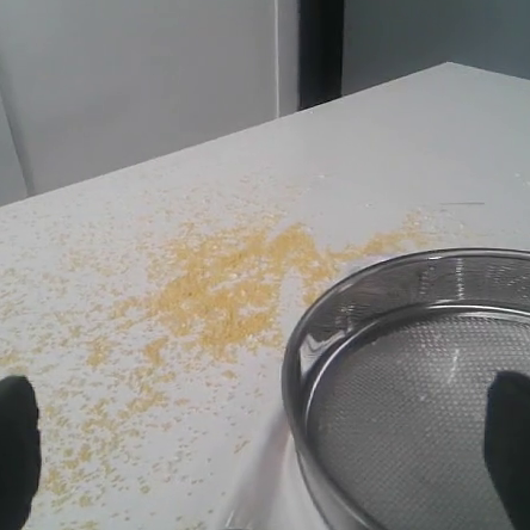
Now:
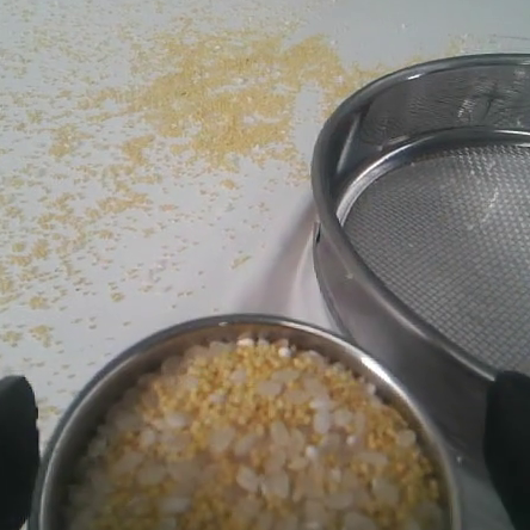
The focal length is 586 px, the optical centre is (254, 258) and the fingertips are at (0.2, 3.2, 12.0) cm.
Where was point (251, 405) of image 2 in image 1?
out of view
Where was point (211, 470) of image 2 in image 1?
out of view
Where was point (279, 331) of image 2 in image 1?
out of view
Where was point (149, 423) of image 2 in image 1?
out of view
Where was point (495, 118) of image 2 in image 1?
[437, 297]
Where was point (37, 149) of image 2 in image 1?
[78, 362]
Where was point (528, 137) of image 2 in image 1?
[467, 309]
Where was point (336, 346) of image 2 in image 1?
out of view
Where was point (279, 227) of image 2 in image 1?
[270, 411]
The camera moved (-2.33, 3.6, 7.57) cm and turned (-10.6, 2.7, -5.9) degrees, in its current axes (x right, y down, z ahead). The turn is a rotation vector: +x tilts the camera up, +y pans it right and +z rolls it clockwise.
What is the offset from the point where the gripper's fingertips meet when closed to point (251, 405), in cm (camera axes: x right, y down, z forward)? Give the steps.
In image 1: out of view, so can't triangulate
Estimated depth ≈ 10.5 cm
Right of the camera = (x - centre x) * depth / focal length = (251 - 254) * 10.5 / 586 = -0.1 cm
Down from the camera = (y - centre y) * depth / focal length = (405 - 258) * 10.5 / 586 = 2.6 cm
Offset = (right, down, depth) - fingertips = (-0.1, 2.6, 10.5) - (0.2, 3.2, 12.0) = (-0.3, -0.6, -1.5) cm
Would closing now pinch that exact spot? maybe
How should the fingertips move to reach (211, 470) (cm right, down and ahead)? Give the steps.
In image 1: out of view, so can't triangulate
Estimated depth ≈ 9.6 cm
Right of the camera = (x - centre x) * depth / focal length = (211 - 254) * 9.6 / 586 = -0.7 cm
Down from the camera = (y - centre y) * depth / focal length = (470 - 258) * 9.6 / 586 = 3.5 cm
Offset = (right, down, depth) - fingertips = (-0.7, 3.5, 9.6) - (0.2, 3.2, 12.0) = (-0.9, 0.3, -2.4) cm
Would closing now pinch that exact spot? yes
